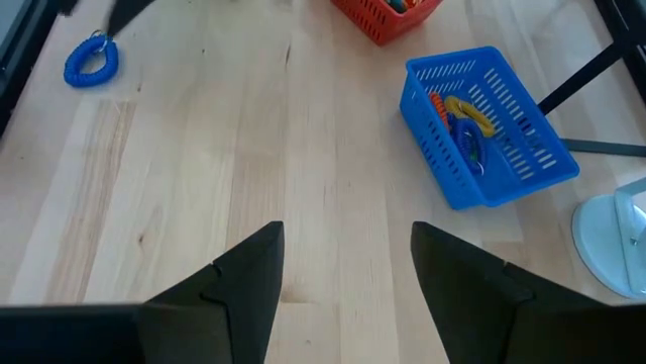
- Would pulling the orange coil at (x=436, y=99) toward the blue coil at (x=99, y=43) mean dragging it to the right in the image?
(A) yes
(B) no
- (B) no
- In the camera image, which one lacks the other on its left side: the orange coil at (x=436, y=99) or the blue coil at (x=99, y=43)?
(A) the orange coil
(B) the blue coil
- (B) the blue coil
- If the robot collected items in top-down order as shown in the photo, which of the orange coil at (x=436, y=99) or the blue coil at (x=99, y=43) would be collected later?
(A) the orange coil
(B) the blue coil
- (A) the orange coil
